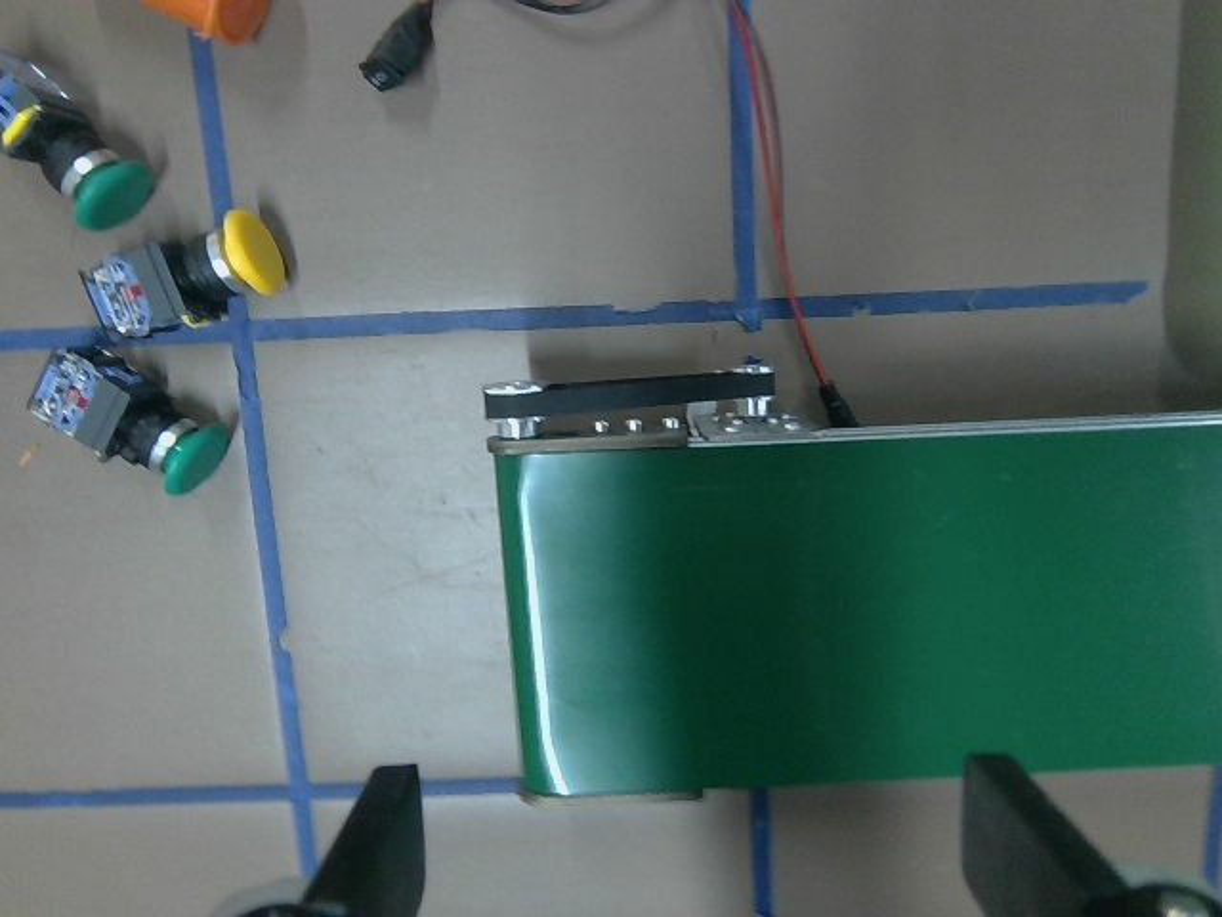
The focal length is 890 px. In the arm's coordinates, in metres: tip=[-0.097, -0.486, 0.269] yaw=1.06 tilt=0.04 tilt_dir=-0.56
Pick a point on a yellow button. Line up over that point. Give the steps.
Yellow button: at (249, 247)
Where the gripper would land: (650, 524)
Offset right in the picture ≈ -0.172 m
Offset up in the picture ≈ 0.119 m
Picture right, in the arm's axes = (cos(yaw), sin(yaw)) = (cos(1.06), sin(1.06)) = (0.489, 0.872)
Picture up, in the arm's axes = (-sin(yaw), cos(yaw)) = (-0.872, 0.489)
Move = offset right · picture right + offset up · picture up = -0.172 · (0.489, 0.872) + 0.119 · (-0.872, 0.489) = (-0.188, -0.092) m
New position = tip + move = (-0.097, -0.486) + (-0.188, -0.092) = (-0.285, -0.578) m
Length of the move = √((-0.188)² + (-0.092)²) = 0.209 m
Already lined up (within 0.02 m)? 0.209 ≥ 0.02, so no
